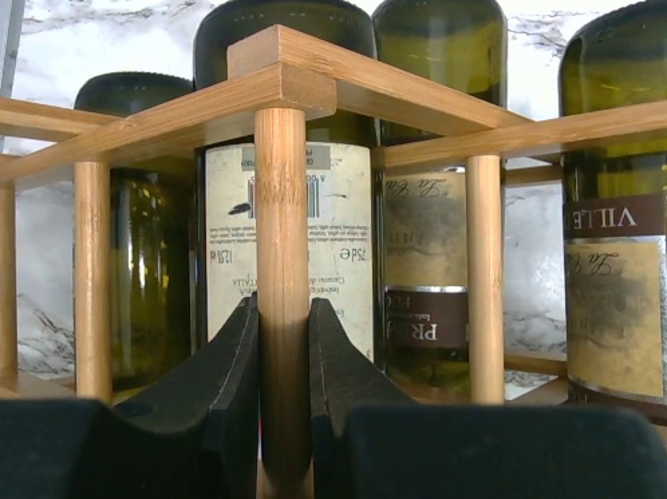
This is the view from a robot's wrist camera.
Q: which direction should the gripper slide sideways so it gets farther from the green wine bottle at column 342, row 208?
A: left
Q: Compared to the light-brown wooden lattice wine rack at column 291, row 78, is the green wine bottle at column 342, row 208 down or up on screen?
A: down
